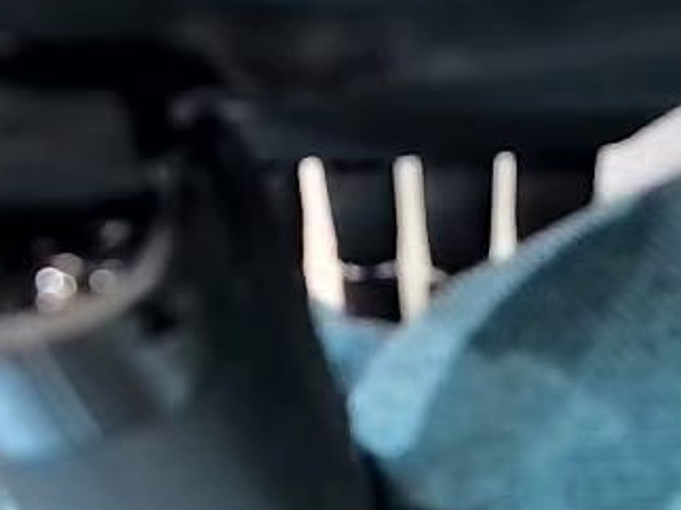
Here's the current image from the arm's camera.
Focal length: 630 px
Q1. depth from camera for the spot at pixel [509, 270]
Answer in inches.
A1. 3.7 in

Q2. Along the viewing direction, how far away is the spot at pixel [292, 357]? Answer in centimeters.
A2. 7.1 cm

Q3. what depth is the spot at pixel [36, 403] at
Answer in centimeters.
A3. 6.1 cm

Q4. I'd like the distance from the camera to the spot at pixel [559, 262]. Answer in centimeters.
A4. 9.0 cm

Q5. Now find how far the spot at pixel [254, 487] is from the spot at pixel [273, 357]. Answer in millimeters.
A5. 15 mm

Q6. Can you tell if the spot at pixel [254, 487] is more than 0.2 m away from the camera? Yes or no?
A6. No

